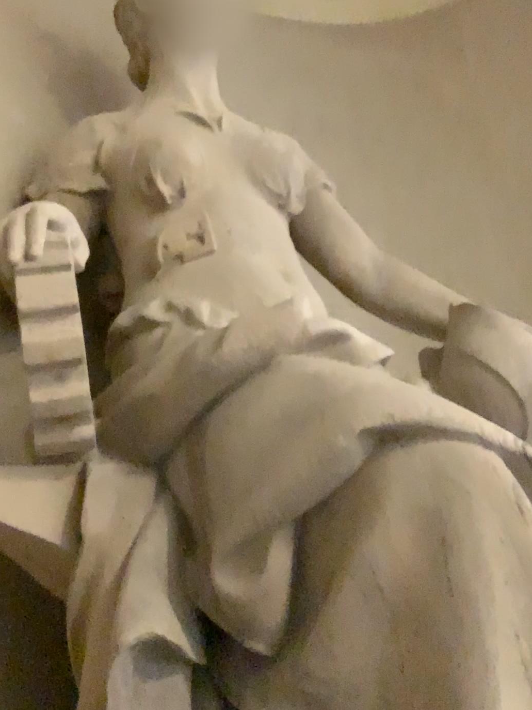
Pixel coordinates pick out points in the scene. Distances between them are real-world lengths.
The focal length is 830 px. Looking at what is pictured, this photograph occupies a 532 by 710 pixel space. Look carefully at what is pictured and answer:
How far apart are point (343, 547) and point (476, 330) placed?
893 mm

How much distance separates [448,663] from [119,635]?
0.56 m

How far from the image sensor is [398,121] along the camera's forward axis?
3.82 m

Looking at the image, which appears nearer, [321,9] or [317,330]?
[317,330]

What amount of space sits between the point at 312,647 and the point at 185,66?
6.28 feet

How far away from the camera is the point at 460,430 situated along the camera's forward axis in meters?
1.41

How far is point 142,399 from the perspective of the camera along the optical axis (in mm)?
1747

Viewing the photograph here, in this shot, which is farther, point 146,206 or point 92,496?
point 146,206

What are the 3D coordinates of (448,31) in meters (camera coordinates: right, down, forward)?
(0.88, -1.55, 3.97)

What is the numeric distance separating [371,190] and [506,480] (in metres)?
2.50

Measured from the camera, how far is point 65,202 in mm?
2468

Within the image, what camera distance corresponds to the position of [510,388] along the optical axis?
6.67 ft

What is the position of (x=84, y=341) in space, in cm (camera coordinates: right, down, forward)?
(-55, -4, 251)

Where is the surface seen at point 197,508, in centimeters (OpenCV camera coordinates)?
(-14, 31, 168)

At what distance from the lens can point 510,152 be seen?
142 inches

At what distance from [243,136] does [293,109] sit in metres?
1.32

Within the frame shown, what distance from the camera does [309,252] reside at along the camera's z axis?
2.68 meters

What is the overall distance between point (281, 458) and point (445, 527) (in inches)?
12.2

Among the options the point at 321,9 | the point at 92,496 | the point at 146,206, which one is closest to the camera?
the point at 92,496

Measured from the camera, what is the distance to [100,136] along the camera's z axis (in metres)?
2.50

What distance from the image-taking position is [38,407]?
5.32 feet

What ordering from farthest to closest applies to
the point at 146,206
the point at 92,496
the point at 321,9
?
the point at 321,9 > the point at 146,206 > the point at 92,496
